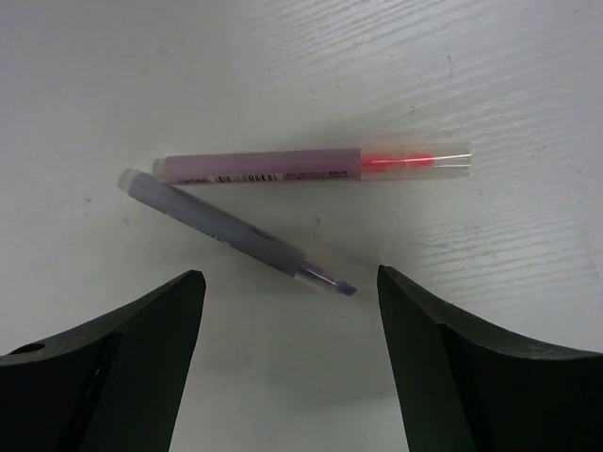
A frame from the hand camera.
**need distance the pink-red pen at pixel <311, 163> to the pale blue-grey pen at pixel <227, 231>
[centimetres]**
approx. 4.4 cm

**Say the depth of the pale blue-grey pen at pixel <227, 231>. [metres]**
approx. 0.152 m

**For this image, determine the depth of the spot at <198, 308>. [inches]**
approx. 5.6 in

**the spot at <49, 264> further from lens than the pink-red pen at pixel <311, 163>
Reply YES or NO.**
YES

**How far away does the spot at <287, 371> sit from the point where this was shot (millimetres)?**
approx. 185 mm

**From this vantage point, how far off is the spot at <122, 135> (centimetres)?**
approx. 15.2 cm

